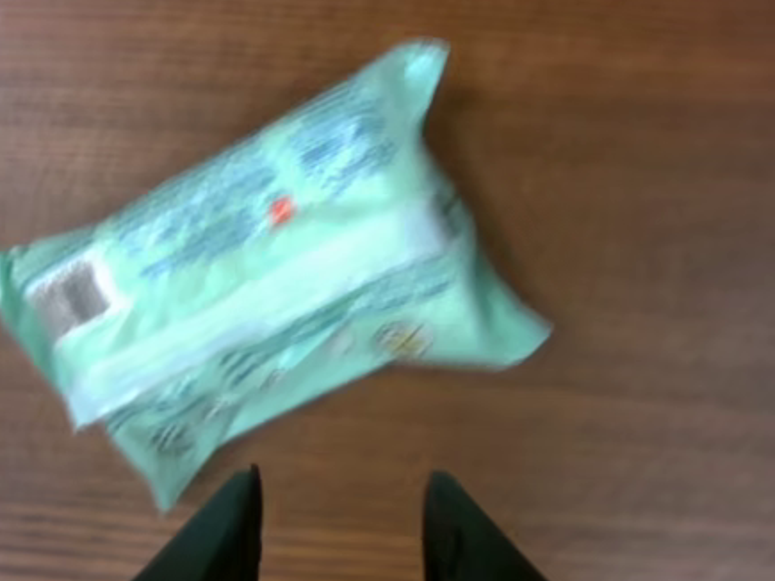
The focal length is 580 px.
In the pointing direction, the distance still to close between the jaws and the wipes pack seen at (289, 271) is 50 millimeters.
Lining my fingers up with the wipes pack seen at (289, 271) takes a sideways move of 12 millimeters left.
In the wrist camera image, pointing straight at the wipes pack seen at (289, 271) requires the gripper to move up.
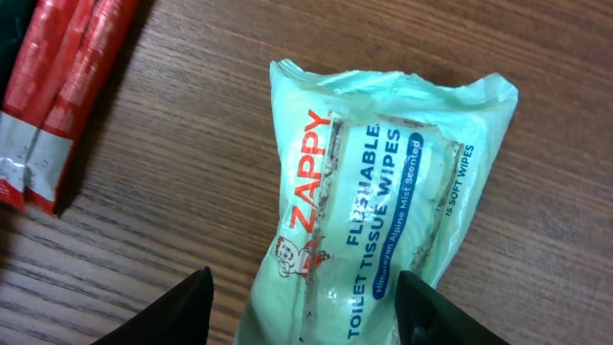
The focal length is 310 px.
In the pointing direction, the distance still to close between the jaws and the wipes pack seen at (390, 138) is 5 millimeters.
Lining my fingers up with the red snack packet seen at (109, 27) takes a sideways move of 68 millimeters left.
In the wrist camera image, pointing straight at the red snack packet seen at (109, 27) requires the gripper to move up.
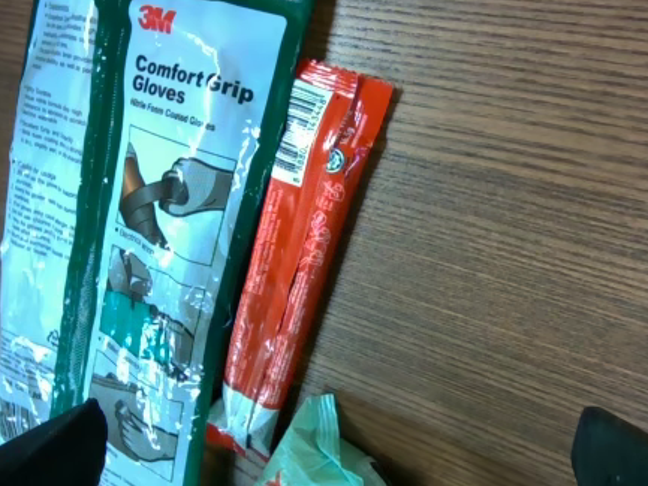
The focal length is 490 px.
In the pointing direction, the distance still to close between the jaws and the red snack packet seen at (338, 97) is 88 millimeters.
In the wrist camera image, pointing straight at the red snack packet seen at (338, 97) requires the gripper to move up.
